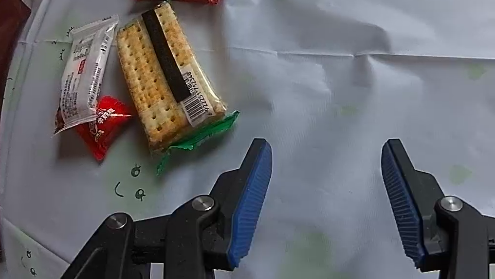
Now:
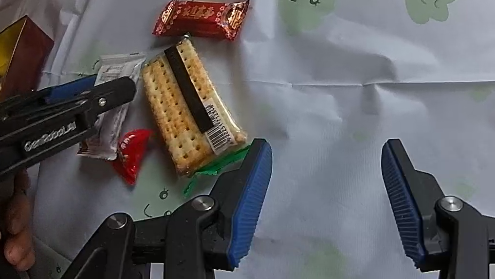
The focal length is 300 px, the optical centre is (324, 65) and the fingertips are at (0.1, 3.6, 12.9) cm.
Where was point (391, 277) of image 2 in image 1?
[381, 268]
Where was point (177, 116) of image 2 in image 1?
[152, 84]
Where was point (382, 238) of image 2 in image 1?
[371, 225]
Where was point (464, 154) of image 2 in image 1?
[460, 134]
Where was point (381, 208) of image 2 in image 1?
[371, 191]
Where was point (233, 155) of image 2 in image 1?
[211, 128]
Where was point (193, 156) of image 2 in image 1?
[168, 128]
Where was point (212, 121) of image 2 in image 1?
[190, 90]
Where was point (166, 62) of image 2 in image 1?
[143, 26]
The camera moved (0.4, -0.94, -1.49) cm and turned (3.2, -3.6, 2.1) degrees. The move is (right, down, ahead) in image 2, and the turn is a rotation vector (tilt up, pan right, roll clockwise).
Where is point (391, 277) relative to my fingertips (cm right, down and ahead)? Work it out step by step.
Same point in image 1: (381, 268)
Lens distortion: too large to triangulate
Depth by eye ≈ 13.3 cm
Right of the camera ≈ 3.7 cm
Down from the camera ≈ 11.7 cm
From the fingertips = (right, down, depth) − fingertips = (3.7, 11.7, 13.3) − (0.1, 3.6, 12.9) = (3.6, 8.1, 0.4) cm
Between the fingers? no
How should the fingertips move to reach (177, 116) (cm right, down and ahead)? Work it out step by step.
Same point in image 1: (152, 84)
Lens distortion: too large to triangulate
Depth by eye ≈ 17.3 cm
Right of the camera ≈ -9.4 cm
Down from the camera ≈ 3.2 cm
From the fingertips = (right, down, depth) − fingertips = (-9.4, 3.2, 17.3) − (0.1, 3.6, 12.9) = (-9.5, -0.4, 4.4) cm
Between the fingers? no
